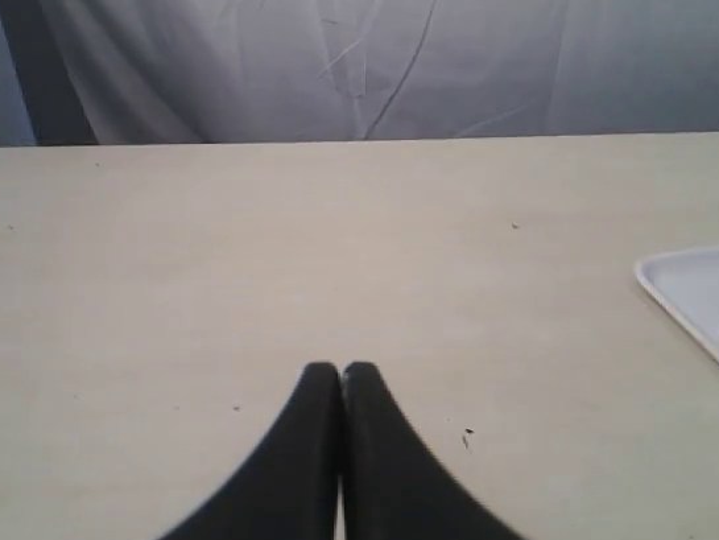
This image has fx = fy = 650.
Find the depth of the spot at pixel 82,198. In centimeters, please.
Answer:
59.9 centimeters
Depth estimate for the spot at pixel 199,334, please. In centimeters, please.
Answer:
45.3 centimeters
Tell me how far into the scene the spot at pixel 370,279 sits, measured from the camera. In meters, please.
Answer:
0.510 meters
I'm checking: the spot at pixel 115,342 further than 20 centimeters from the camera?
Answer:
Yes
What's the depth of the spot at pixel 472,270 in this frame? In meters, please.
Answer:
0.525 meters
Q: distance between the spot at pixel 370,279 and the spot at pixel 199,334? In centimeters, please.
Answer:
13.8 centimeters
